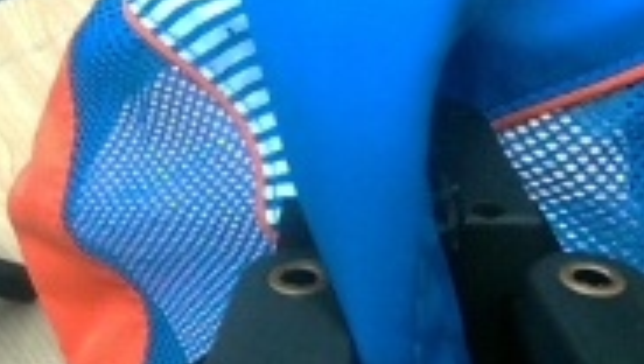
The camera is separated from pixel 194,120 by 12.1 cm.
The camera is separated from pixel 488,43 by 12.2 cm.
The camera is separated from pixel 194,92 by 12.1 cm.
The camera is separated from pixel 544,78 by 12.3 cm.
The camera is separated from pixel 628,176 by 12.2 cm.
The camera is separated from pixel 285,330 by 6.8 cm.
